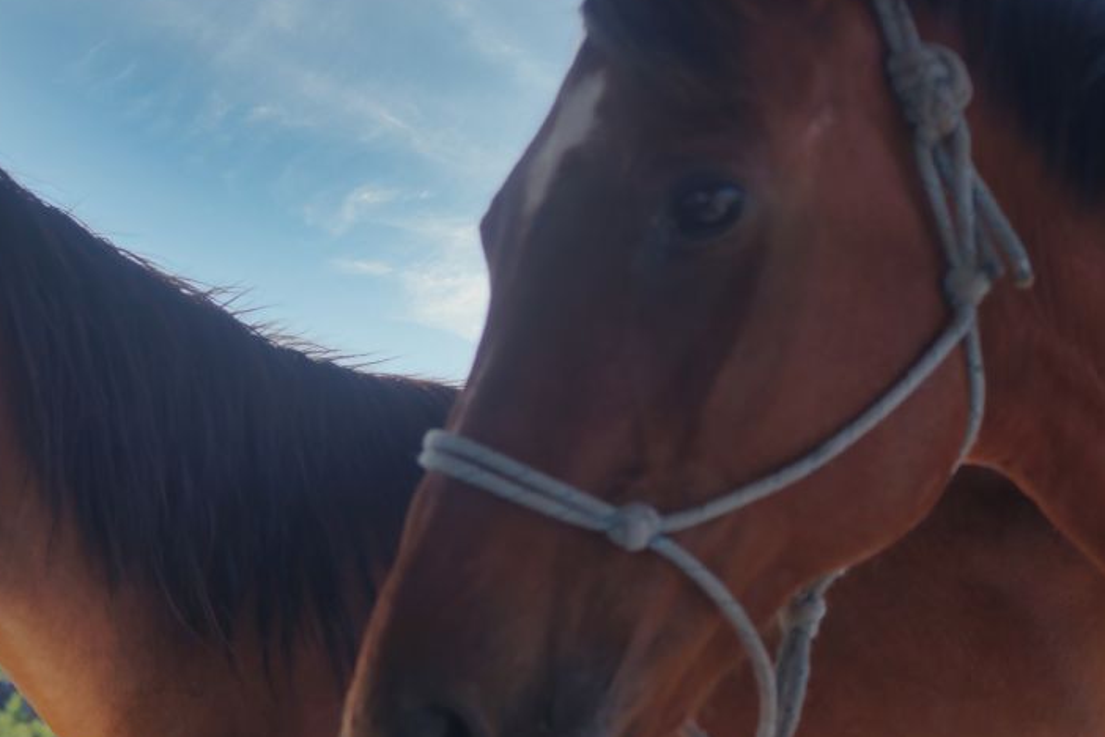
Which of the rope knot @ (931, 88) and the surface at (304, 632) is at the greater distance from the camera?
surface at (304, 632)
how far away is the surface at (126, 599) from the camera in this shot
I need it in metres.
1.35
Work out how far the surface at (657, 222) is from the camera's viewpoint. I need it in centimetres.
92
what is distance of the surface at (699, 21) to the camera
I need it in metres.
0.94
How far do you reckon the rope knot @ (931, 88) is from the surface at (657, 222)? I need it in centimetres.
17
